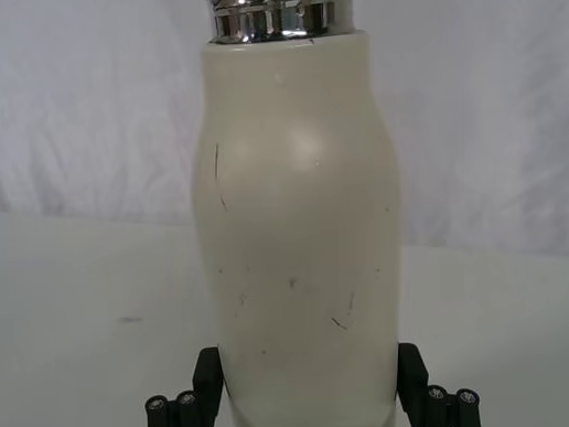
Between the spot at (42, 91) and the spot at (497, 219), the lens is nearest to the spot at (497, 219).
Between the spot at (415, 241) and the spot at (143, 182), the lens is nearest to the spot at (415, 241).
Between the spot at (455, 55) and the spot at (153, 159), the lens is nearest to the spot at (455, 55).
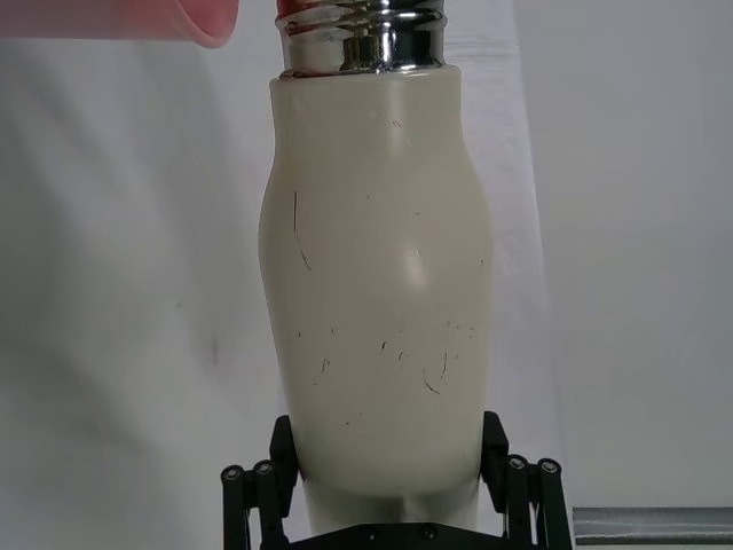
Between the spot at (588, 64) and the spot at (229, 253), the lens is nearest to the spot at (229, 253).
Between the spot at (18, 105) and the spot at (700, 157), the lens is nearest to the spot at (18, 105).
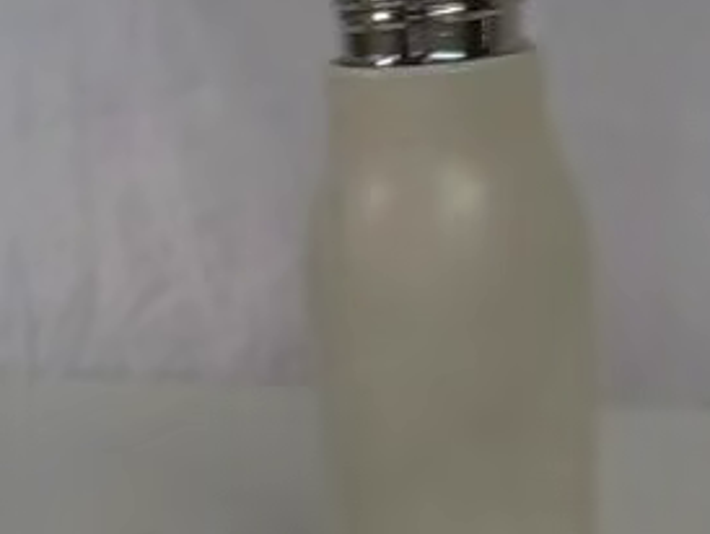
Between the spot at (291, 172) and the spot at (452, 133), the lens is nearest to the spot at (452, 133).
Between the spot at (669, 506) and the spot at (79, 338), the lens is nearest to the spot at (669, 506).
